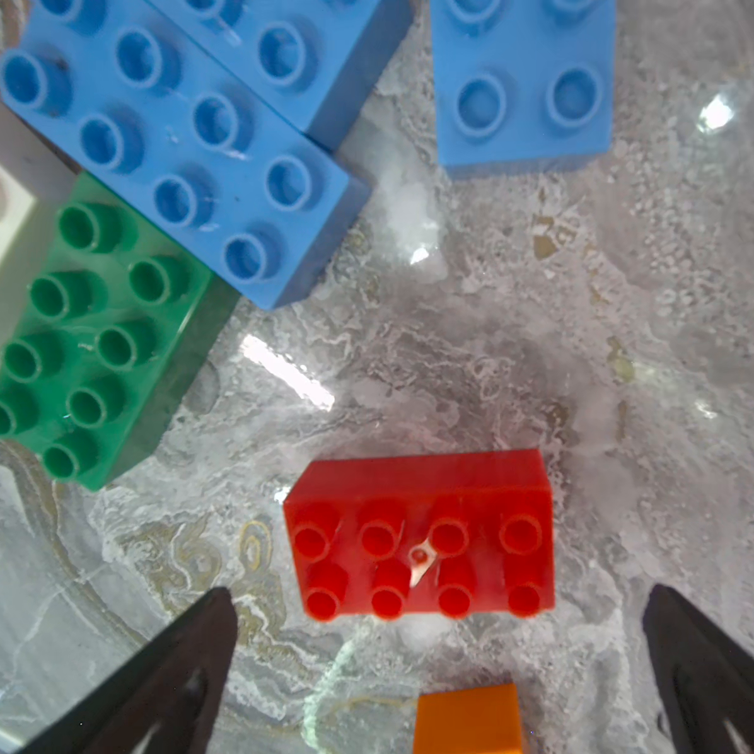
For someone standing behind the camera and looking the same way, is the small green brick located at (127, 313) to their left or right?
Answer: left
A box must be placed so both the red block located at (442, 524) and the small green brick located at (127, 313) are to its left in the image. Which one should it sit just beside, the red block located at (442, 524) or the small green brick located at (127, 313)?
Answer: the red block
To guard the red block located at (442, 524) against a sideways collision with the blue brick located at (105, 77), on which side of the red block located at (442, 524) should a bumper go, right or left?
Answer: left
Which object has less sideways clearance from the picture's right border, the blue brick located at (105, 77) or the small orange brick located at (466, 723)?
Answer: the small orange brick
